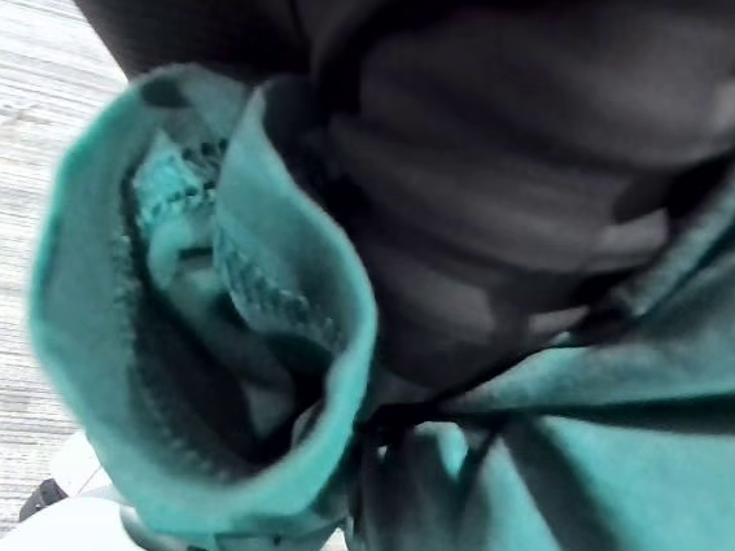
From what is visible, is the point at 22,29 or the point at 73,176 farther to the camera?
the point at 22,29

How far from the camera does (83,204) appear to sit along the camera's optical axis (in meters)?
0.073

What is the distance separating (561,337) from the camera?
0.073 meters

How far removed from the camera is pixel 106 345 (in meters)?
0.079

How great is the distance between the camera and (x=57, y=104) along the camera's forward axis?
650 mm

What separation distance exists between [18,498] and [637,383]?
0.685 meters

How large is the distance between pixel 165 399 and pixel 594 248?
8.7cm

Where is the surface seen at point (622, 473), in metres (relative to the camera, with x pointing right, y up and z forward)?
(0.044, -0.034, 0.065)

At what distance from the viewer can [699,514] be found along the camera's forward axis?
58mm

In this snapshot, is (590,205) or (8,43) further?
(8,43)

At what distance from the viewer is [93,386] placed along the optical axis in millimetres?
77

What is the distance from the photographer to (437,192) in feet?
0.216

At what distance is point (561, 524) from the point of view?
69mm

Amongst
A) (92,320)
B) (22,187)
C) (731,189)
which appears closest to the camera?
(731,189)

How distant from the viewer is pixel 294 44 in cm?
7.6

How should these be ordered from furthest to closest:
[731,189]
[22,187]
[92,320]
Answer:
[22,187] > [92,320] > [731,189]

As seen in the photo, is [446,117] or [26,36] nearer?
[446,117]

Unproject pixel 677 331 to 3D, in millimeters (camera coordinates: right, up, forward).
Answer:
(49, -9, 62)

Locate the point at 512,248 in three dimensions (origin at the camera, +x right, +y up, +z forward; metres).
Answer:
(0.024, 0.004, 0.066)

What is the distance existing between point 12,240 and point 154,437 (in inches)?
26.69

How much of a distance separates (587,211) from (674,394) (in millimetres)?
33

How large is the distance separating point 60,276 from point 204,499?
2.01 inches
